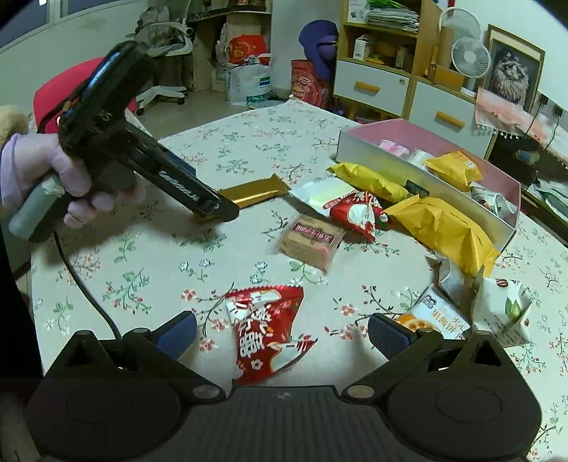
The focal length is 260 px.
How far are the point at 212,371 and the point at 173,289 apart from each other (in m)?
0.075

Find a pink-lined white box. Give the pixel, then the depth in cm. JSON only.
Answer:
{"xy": [401, 167], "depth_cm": 27.3}

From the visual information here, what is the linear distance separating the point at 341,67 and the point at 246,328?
125.7 centimetres

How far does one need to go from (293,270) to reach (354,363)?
0.088 m

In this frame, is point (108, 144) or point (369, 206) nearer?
point (108, 144)

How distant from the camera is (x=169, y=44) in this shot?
1350 mm

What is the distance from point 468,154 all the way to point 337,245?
13.21 inches

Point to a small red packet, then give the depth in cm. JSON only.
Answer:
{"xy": [358, 213], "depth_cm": 21.9}

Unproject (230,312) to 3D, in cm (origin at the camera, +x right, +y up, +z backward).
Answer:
(-3.4, -3.8, -16.1)

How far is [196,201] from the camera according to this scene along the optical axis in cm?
19.3

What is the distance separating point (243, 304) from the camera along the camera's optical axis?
15.8 cm

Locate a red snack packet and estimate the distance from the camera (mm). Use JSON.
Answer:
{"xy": [264, 331], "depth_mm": 135}

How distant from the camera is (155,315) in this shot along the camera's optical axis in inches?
6.78

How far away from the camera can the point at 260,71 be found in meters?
1.381

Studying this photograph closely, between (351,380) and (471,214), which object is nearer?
(351,380)

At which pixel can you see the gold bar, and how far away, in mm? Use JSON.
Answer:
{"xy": [254, 191], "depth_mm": 272}

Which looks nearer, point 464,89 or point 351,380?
point 351,380

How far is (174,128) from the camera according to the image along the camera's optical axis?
1.319 metres

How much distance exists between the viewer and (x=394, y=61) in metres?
0.918

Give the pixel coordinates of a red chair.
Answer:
[81,78]

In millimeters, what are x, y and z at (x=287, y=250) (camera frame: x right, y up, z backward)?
(2, 0, -220)

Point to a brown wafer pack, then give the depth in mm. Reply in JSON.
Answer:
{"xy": [312, 242], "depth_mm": 207}

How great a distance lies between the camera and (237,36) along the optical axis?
1.356m
